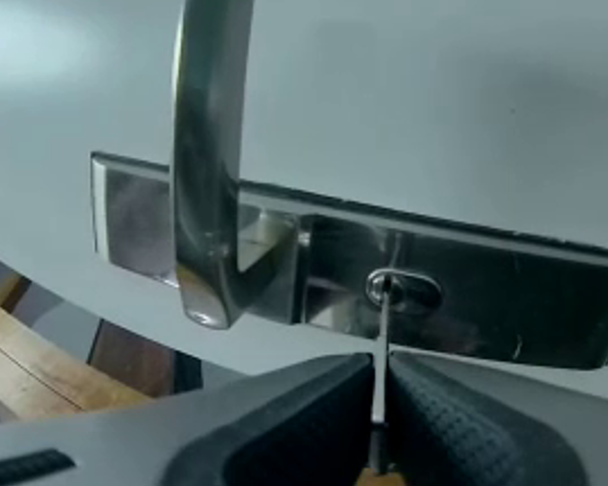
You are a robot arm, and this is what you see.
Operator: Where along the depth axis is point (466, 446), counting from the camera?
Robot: 2.7 inches
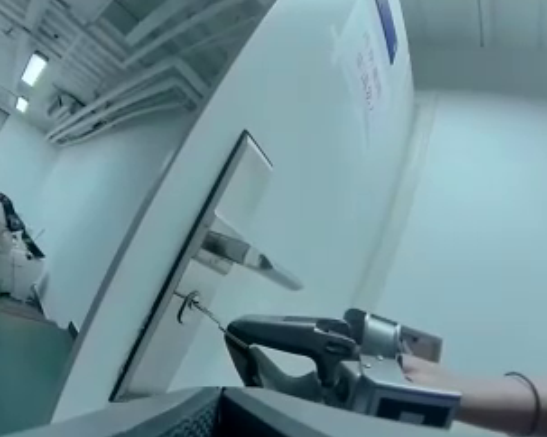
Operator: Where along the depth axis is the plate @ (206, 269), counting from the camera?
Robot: 11.6 inches
